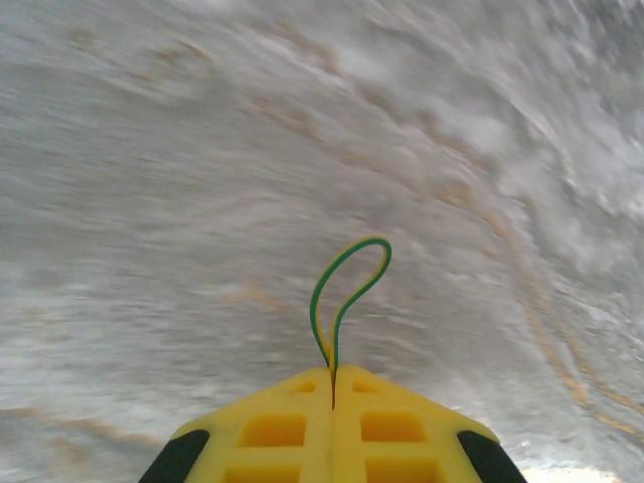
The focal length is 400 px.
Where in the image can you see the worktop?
(202, 151)

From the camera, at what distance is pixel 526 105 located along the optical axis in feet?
0.348

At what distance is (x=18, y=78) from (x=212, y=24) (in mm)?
62

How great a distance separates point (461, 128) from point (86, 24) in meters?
0.113

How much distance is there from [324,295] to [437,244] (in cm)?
3.5

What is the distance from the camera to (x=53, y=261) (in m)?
0.118

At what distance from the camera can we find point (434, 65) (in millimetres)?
108

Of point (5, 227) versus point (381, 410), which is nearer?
point (381, 410)

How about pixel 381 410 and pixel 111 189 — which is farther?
pixel 111 189

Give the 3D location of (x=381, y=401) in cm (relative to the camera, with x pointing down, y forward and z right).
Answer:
(3.0, 7.3, 1.0)

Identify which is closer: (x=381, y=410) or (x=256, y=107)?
(x=381, y=410)

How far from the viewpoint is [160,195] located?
0.115 meters

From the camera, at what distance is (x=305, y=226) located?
0.367 feet

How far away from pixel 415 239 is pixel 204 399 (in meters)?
0.077

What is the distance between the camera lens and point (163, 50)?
0.114 meters

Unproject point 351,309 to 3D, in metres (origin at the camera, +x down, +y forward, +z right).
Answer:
(0.019, 0.112, 0.007)

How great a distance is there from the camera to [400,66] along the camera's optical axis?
108 mm

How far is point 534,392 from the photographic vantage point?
0.108 m
